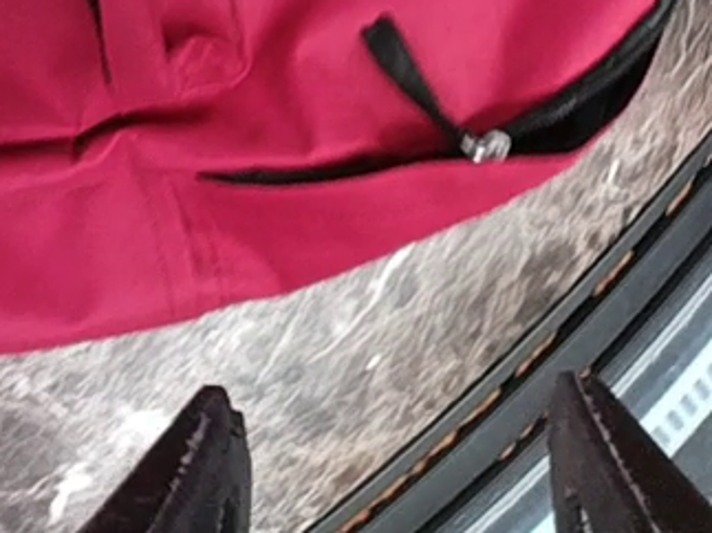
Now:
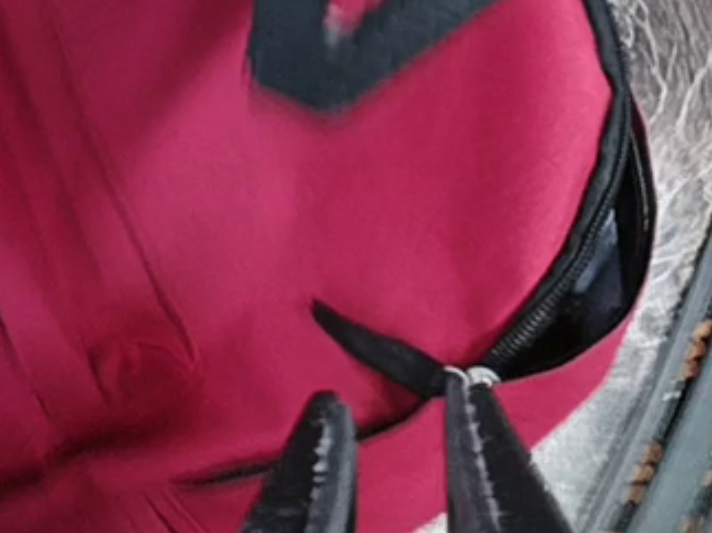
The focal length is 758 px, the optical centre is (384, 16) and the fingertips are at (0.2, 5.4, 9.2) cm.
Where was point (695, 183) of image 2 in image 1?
[671, 144]
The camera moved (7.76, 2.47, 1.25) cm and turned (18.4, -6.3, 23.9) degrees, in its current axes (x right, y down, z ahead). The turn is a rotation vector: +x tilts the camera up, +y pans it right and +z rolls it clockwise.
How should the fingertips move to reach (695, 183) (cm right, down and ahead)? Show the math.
Same point in image 1: (671, 144)
Lens distortion: noticeable, but triangulation still works here
With the camera's turn undone = (671, 144) rotated by (-18.4, 6.3, -23.9) degrees = (886, 253)
Shift in x = 886 - 695 = 191 px
Pixels from centre = 886 - 384 = 502 px
Depth = (focal length × move right - pixels from centre × move ahead) / shift = (758 × 7.76 - 502 × 1.25) / 191 = (5882.08 - 627.5) / 191 = 5254.58 / 191 = 27.5 cm
Right of the camera ≈ 12.2 cm
Down from the camera ≈ 6.6 cm
Offset = (right, down, depth) - fingertips = (12.2, 6.6, 27.5) - (0.2, 5.4, 9.2) = (12.0, 1.2, 18.3) cm
If I closed now, would that point be between the fingertips? no
